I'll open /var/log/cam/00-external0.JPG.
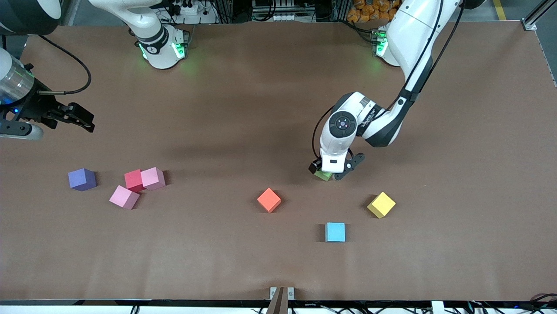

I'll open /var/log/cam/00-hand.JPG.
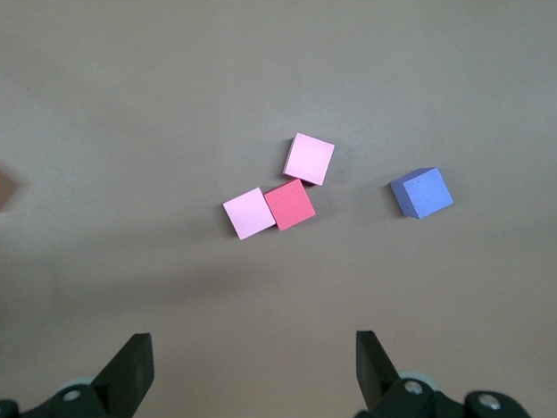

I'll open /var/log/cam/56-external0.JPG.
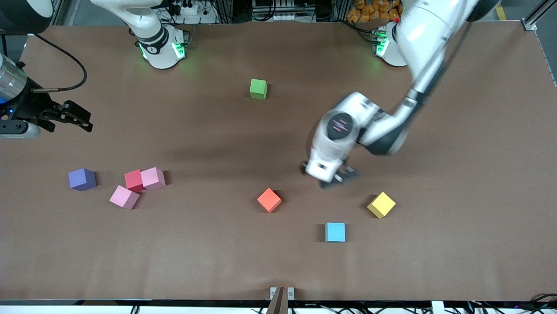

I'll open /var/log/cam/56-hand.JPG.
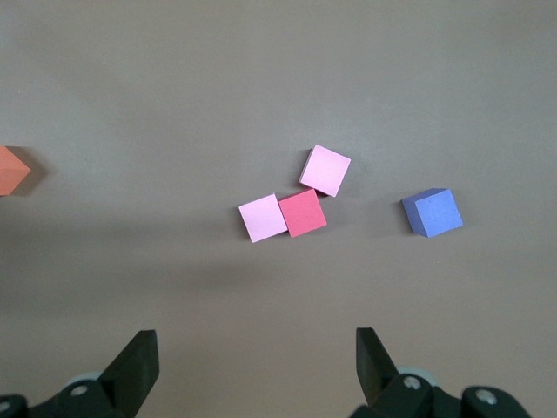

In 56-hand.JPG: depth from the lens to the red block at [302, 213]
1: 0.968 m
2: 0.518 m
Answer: 2
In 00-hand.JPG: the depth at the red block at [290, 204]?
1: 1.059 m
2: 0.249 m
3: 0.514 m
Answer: 3
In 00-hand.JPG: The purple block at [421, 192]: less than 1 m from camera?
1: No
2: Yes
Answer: 2
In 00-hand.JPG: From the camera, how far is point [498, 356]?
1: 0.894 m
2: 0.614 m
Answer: 2
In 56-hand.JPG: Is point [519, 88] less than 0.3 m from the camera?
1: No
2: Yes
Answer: 1
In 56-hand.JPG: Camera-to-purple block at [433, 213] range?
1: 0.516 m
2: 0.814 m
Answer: 1
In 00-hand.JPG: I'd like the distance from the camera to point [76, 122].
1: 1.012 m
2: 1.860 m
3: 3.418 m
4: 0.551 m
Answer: 4
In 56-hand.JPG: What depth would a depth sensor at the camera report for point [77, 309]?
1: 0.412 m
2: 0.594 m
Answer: 2
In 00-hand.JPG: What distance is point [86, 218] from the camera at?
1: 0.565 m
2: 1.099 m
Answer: 1
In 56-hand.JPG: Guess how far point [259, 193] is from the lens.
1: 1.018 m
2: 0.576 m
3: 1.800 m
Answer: 2
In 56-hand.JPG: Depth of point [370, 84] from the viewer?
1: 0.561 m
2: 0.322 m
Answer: 1
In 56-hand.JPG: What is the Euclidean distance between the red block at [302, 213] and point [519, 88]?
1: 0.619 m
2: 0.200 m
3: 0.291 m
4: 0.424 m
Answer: 4
